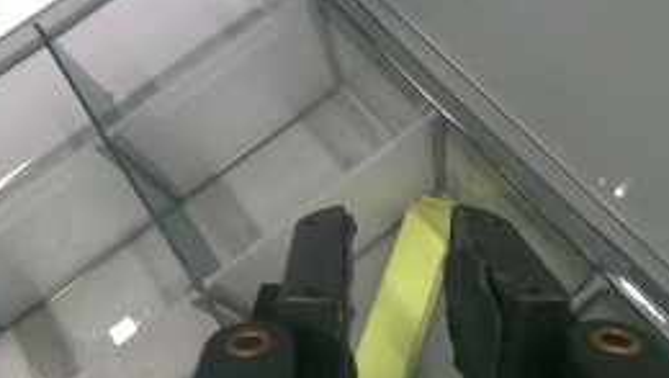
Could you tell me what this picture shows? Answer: A black two-fingered gripper is positioned around a yellow-green block in a clear container split into compartments.
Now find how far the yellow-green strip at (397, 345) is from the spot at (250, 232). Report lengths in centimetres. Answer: 5.8 cm.
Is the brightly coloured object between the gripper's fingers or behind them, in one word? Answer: Between
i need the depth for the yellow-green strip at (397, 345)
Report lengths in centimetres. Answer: 13.1 cm.
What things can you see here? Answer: Gripper fingers, yellow-green block, clear divided container
